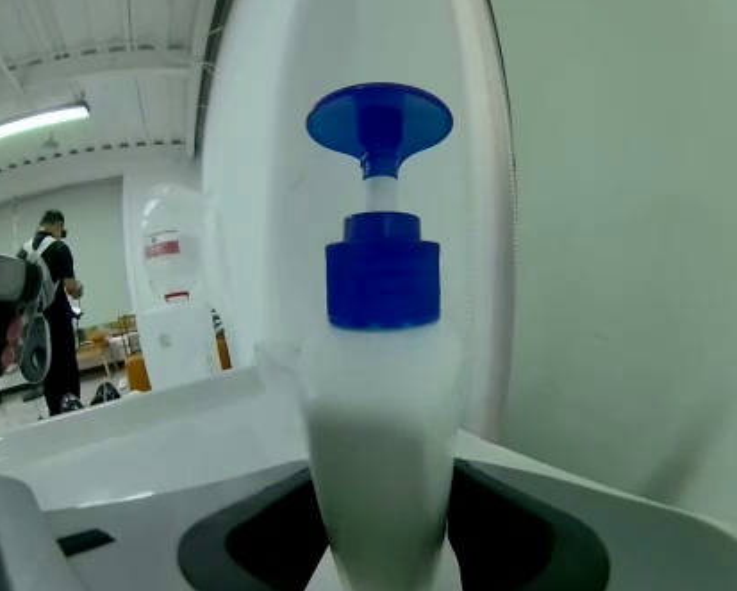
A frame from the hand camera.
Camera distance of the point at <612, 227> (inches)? 6.0 in or so.
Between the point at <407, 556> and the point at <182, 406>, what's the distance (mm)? Looks like 333 mm.
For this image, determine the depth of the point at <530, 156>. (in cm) 20.2 cm.
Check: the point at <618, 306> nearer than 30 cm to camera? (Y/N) Y
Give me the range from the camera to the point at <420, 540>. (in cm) It's about 5.9 cm away.
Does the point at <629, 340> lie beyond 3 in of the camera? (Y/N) Y
